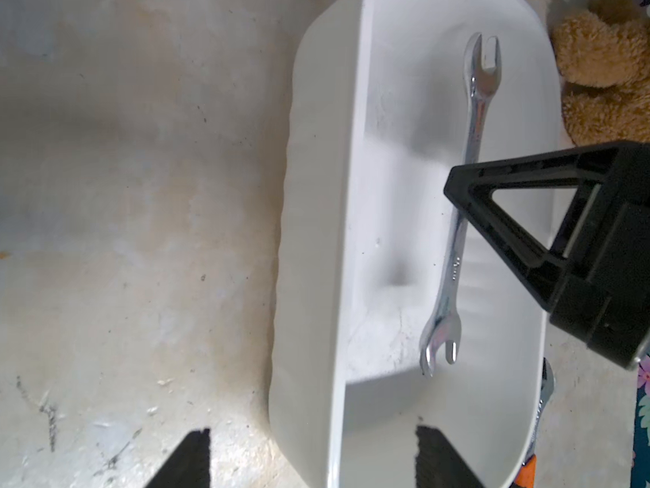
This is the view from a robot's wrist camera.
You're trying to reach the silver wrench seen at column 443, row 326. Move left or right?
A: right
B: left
A
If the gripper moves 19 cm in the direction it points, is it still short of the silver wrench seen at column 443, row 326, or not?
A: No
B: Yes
A
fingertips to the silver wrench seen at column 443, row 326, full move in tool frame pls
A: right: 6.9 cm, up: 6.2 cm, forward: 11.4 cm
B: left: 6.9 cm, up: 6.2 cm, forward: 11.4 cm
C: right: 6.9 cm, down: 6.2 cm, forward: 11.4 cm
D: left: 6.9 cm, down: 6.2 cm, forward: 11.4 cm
C
